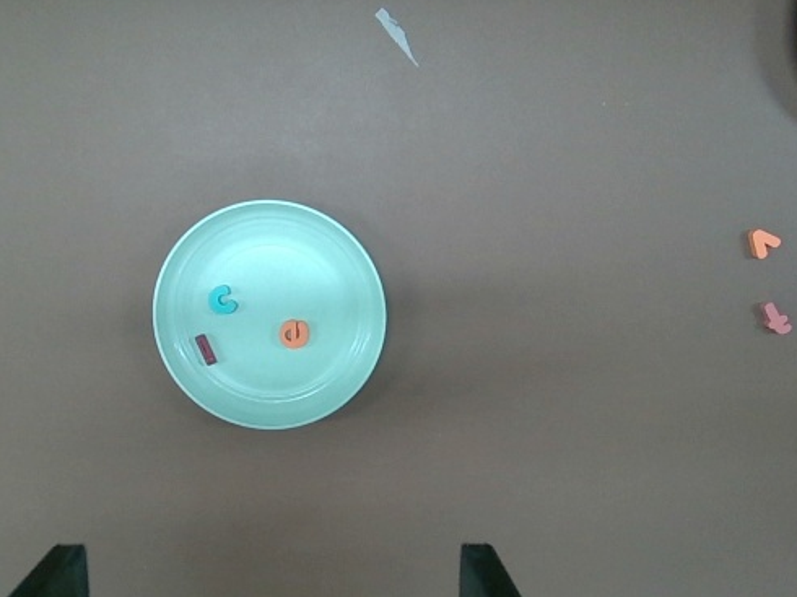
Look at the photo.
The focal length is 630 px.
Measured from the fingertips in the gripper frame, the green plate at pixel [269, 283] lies 1.2 inches left, 2.3 inches up and 15.4 inches forward.
